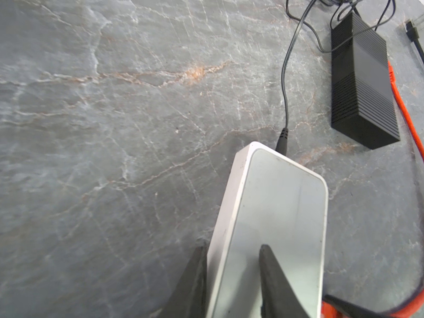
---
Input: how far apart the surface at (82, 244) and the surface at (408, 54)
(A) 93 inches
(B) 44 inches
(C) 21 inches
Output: C
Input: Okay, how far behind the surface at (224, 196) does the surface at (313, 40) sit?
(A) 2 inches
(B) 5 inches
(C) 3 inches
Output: C
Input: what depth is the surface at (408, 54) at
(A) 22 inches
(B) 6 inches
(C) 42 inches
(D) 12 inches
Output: D
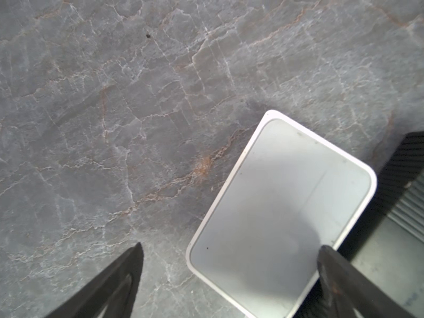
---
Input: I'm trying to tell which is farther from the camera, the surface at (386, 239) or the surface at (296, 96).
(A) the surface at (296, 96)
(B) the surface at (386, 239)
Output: A
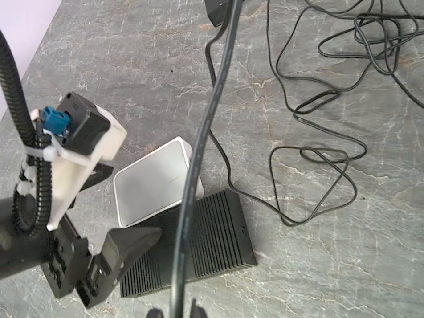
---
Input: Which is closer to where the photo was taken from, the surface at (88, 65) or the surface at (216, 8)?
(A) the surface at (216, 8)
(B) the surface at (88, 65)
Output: A
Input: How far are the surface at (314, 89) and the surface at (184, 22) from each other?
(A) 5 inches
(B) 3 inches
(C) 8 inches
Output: C
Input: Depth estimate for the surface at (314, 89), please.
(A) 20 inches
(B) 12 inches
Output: B
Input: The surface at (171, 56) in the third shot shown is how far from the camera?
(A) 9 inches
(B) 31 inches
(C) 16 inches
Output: C
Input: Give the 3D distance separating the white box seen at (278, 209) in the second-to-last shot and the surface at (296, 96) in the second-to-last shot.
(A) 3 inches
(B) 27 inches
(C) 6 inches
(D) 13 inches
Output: A
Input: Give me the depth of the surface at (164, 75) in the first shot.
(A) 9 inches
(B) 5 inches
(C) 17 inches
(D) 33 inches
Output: B
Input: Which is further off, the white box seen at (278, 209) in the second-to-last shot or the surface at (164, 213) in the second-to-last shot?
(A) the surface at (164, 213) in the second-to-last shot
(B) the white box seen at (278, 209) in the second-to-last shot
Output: A
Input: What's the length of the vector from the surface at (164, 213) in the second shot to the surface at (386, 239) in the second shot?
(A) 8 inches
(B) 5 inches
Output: B
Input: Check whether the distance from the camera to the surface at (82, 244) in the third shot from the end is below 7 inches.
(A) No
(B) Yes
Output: B
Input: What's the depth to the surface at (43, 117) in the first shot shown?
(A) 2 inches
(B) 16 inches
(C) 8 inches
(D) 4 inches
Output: D
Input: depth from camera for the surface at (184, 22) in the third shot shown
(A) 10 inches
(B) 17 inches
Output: B
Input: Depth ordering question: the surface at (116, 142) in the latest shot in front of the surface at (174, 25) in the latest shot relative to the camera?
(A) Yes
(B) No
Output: A
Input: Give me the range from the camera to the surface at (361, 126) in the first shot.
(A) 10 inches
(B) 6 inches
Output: B
